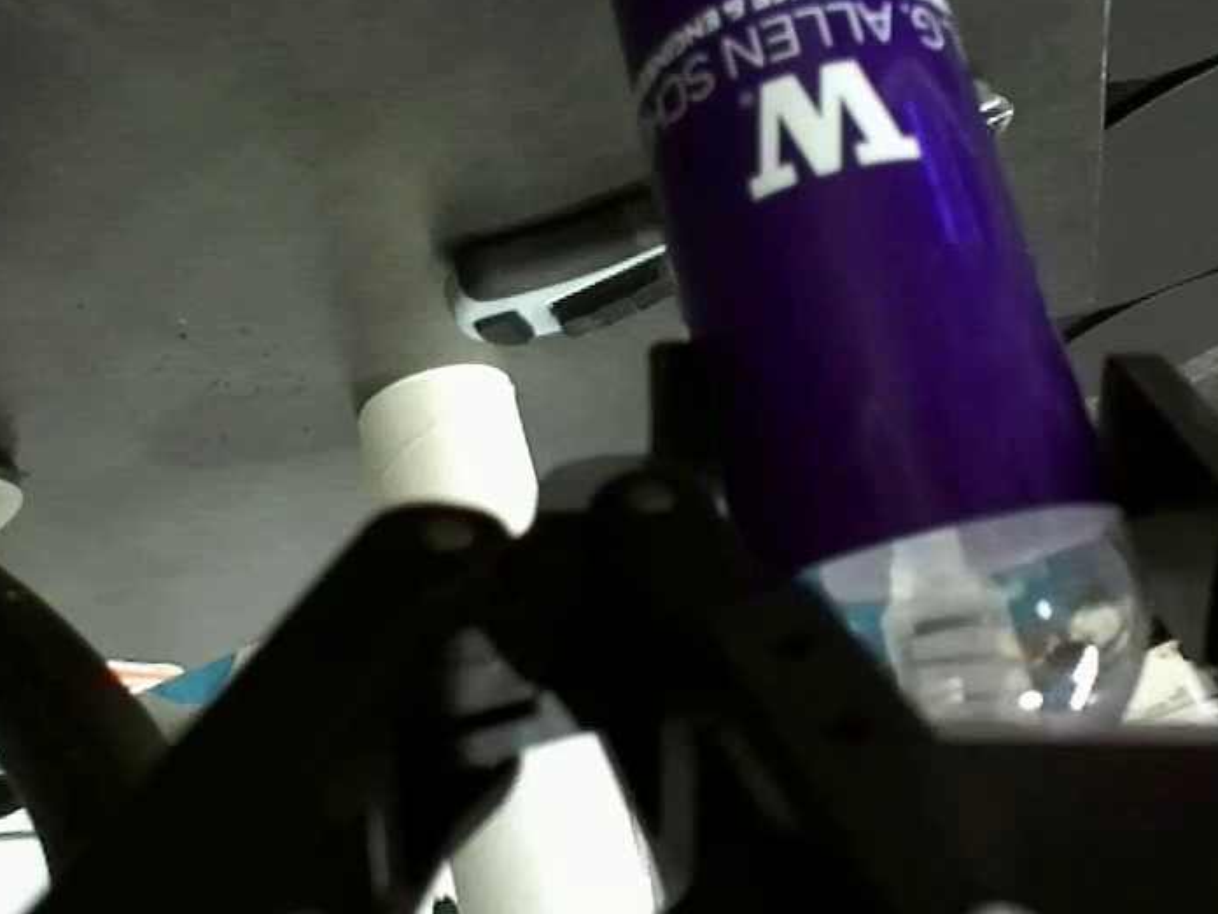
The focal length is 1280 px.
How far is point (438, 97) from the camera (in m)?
0.292
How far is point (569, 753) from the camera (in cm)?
38.2
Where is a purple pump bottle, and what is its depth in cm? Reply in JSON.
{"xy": [837, 181], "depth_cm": 15.1}
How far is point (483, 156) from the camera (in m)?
0.318
